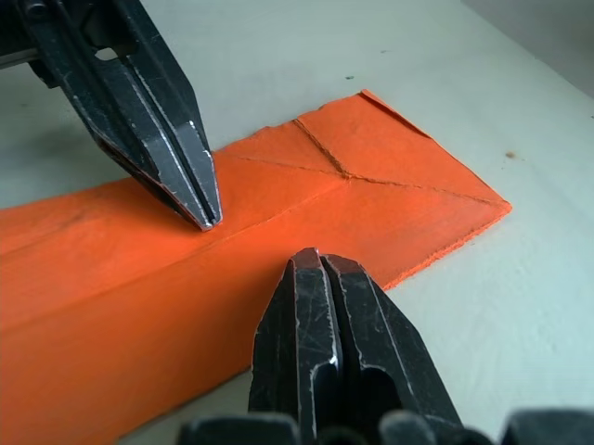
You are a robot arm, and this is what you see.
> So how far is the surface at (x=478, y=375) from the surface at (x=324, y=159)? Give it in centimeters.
8.1 cm.
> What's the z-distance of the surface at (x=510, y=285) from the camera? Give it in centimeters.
10.6 cm.
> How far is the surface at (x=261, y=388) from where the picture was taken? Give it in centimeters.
5.8 cm.
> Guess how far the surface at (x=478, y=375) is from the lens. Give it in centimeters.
9.2 cm.
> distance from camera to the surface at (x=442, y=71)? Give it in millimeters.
150 mm.
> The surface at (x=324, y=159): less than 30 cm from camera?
Yes.
